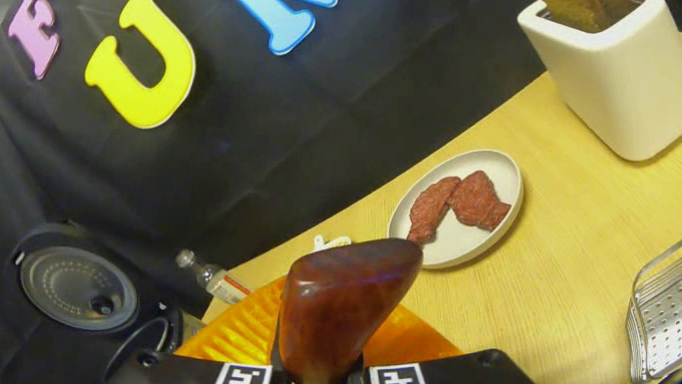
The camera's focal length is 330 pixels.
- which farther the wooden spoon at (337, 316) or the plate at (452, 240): plate
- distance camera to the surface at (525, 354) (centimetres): 22
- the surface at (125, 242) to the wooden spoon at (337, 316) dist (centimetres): 94
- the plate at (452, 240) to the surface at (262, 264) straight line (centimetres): 51
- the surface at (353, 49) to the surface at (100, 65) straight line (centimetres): 64
